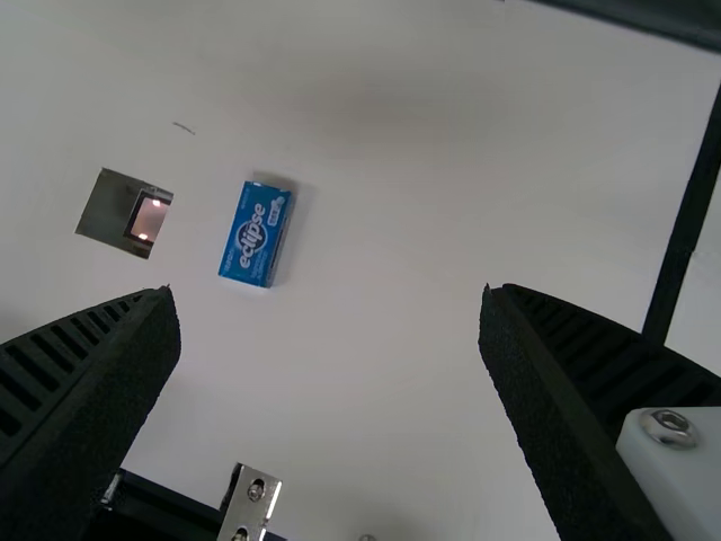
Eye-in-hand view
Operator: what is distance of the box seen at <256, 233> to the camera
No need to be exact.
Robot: I'd estimate 334 mm.
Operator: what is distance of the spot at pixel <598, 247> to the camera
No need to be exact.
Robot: I'd estimate 336 mm.
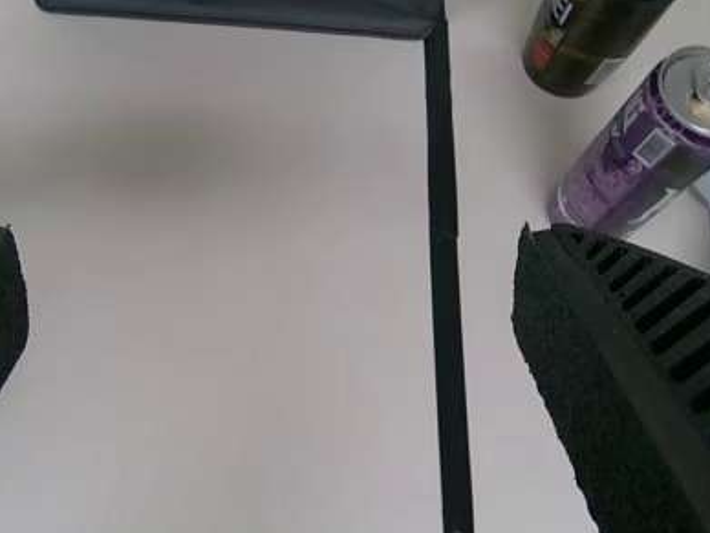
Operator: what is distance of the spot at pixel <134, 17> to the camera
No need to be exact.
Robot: I'd estimate 511 mm.
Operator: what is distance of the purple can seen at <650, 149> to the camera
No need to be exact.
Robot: I'd estimate 374 mm.
